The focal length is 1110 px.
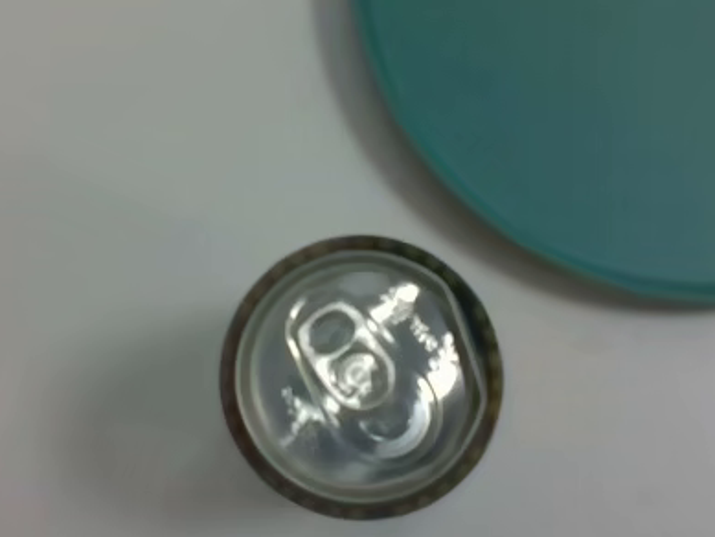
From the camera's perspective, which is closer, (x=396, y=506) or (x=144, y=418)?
(x=396, y=506)

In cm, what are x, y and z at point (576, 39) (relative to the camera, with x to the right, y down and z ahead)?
(6.8, -7.1, 36.0)

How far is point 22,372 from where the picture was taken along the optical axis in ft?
1.099

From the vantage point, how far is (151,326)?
1.110ft

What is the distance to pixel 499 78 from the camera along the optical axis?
356 millimetres

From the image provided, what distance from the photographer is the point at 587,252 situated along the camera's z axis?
34.1 cm

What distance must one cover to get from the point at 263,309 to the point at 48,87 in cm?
15.5

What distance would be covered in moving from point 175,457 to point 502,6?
0.570ft

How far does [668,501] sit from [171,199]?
0.566ft

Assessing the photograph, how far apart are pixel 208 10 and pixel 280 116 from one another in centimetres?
4.4

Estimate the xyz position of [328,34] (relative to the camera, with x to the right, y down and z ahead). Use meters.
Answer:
(-0.010, -0.075, 0.362)

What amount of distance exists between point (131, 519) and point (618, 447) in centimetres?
14.4

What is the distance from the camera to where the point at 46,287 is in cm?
34.2

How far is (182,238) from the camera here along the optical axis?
1.131 feet

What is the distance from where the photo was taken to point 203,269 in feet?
1.123

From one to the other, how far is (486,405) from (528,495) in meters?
0.096

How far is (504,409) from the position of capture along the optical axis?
1.090ft

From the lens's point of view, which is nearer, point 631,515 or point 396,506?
point 396,506

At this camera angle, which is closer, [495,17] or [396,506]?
[396,506]

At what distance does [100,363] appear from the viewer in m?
0.336

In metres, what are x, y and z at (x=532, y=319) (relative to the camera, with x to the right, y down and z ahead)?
(0.052, 0.015, 0.338)
